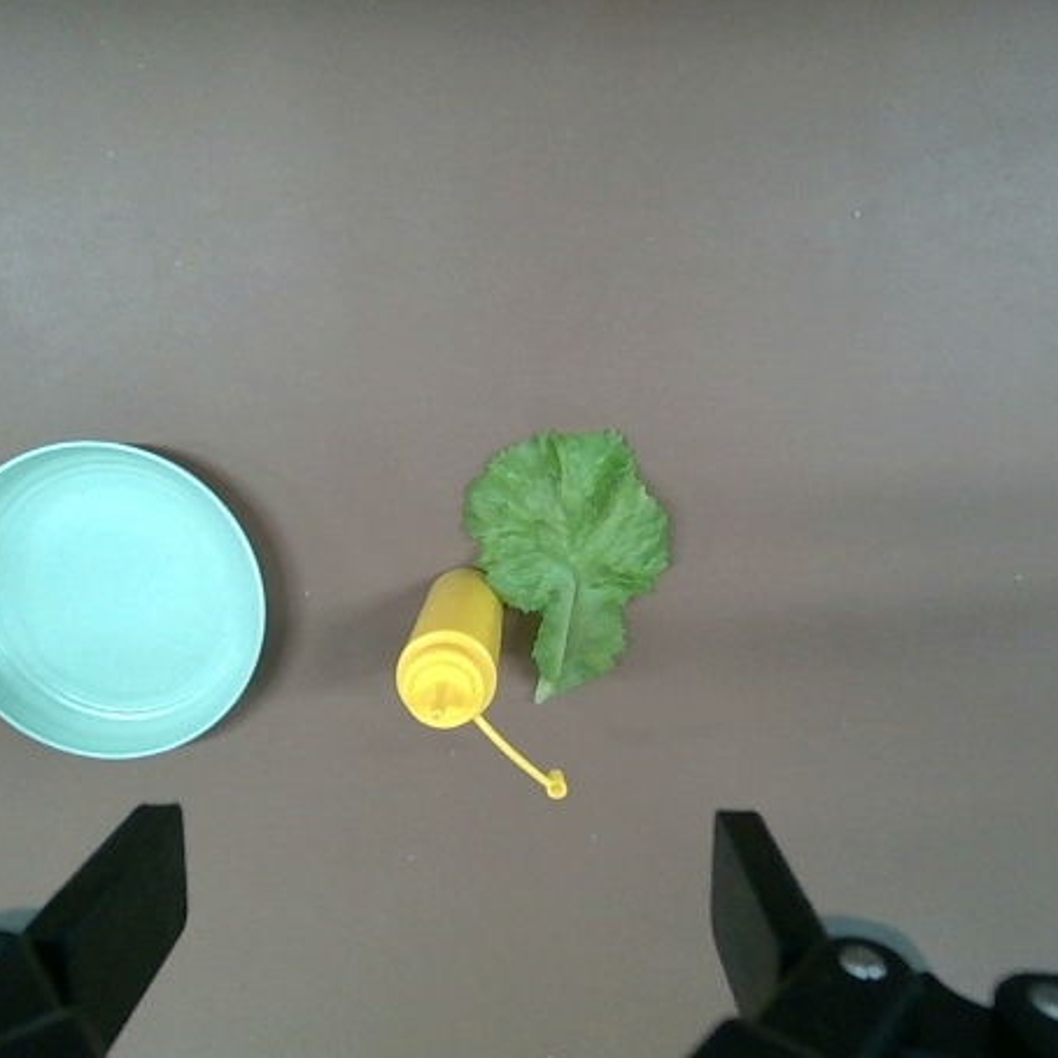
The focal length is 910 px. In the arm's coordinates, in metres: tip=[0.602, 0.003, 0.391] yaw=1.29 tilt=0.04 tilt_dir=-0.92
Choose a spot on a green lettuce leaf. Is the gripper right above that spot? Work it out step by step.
Green lettuce leaf: pixel (565, 520)
Where the gripper would land: (505, 510)
Gap right in the picture ≈ 0.036 m
Gap up in the picture ≈ -0.006 m
Picture right, in the arm's axes = (cos(yaw), sin(yaw)) = (cos(1.29), sin(1.29)) = (0.277, 0.961)
Picture up, in the arm's axes = (-sin(yaw), cos(yaw)) = (-0.961, 0.277)
Move = gap right × picture right + gap up × picture up = 0.036 × (0.277, 0.961) + (-0.006) × (-0.961, 0.277) = (0.016, 0.033) m
Target = tip + move = (0.602, 0.003) + (0.016, 0.033) = (0.618, 0.036) m
Length of the move = √(0.016² + 0.033²) = 0.037 m
Lined up (within 0.02 m)? 0.037 ≥ 0.02, so no
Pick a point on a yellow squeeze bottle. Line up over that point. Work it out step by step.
Yellow squeeze bottle: pixel (450, 660)
Where the gripper would land: (505, 510)
Gap right in the picture ≈ -0.022 m
Gap up in the picture ≈ -0.049 m
Picture right, in the arm's axes = (cos(yaw), sin(yaw)) = (cos(1.29), sin(1.29)) = (0.277, 0.961)
Picture up, in the arm's axes = (-sin(yaw), cos(yaw)) = (-0.961, 0.277)
Move = gap right × picture right + gap up × picture up = -0.022 × (0.277, 0.961) + (-0.049) × (-0.961, 0.277) = (0.041, -0.035) m
Target = tip + move = (0.602, 0.003) + (0.041, -0.035) = (0.643, -0.032) m
Length of the move = √(0.041² + (-0.035)²) = 0.054 m
Lined up already (within 0.02 m)? 0.054 ≥ 0.02, so no
